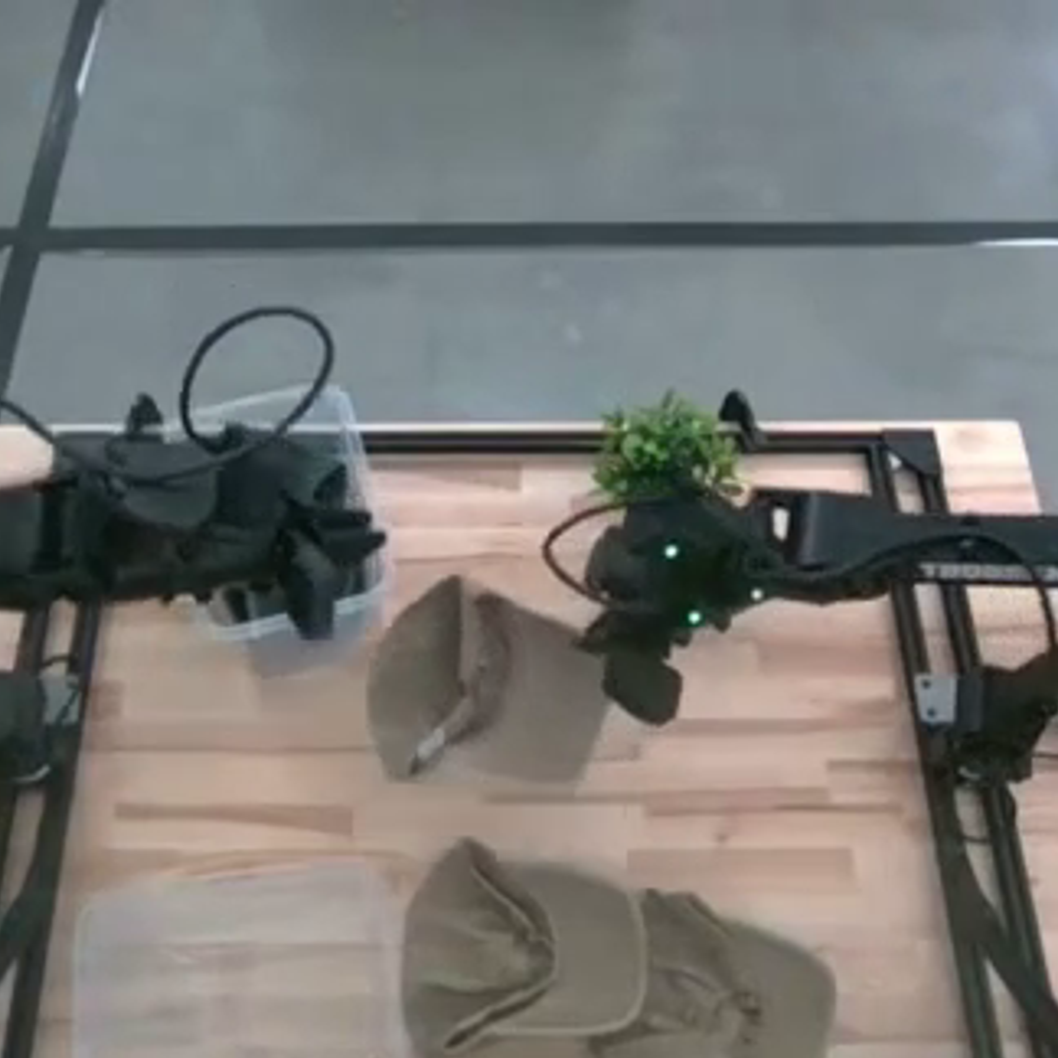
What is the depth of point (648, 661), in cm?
81.3
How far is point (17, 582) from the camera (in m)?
0.634
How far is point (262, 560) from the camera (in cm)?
71.2
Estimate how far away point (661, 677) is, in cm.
81.6
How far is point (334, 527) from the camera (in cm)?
78.1
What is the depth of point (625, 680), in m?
0.795
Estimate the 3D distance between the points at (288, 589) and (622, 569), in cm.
26.6
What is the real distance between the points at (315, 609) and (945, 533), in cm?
42.4
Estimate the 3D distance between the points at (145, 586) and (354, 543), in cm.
15.0
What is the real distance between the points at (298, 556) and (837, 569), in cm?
36.3
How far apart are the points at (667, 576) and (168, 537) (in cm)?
39.0
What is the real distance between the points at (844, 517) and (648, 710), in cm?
20.7
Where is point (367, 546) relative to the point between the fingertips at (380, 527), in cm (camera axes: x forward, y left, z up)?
-2.4, 0.7, -1.6
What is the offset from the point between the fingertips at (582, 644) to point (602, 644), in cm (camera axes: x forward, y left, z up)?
-3.1, -1.4, 0.2
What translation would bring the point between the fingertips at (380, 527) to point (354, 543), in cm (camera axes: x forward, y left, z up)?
-3.8, 1.6, -1.4
